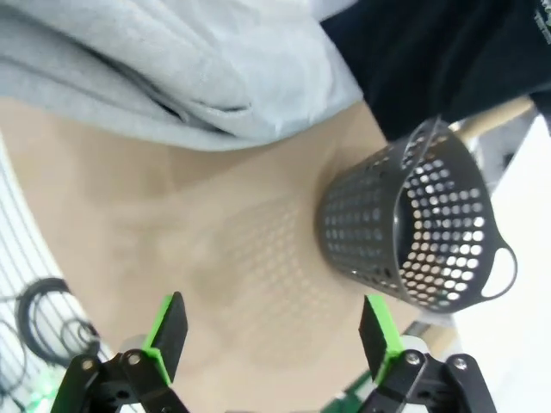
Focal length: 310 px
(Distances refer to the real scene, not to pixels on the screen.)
How far is it from the spot at (x=244, y=169) over to the spot at (x=345, y=268)?

21.0 centimetres.

Estimate the distance from the camera to the spot at (x=439, y=143).

39.9 centimetres.

Tell me the distance from the viewpoint to the spot at (x=244, y=169).

45.6 centimetres.

Find the depth of the spot at (x=318, y=277).

49.5 centimetres.

Identify the one closer to the camera: the spot at (x=310, y=30) or the spot at (x=345, y=268).

The spot at (x=345, y=268).

Could you check if the spot at (x=441, y=248) is closer to the camera than 90 centimetres?

Yes.

I'd like to know the distance between the spot at (x=439, y=143) and the spot at (x=441, y=248).

18.4 centimetres.

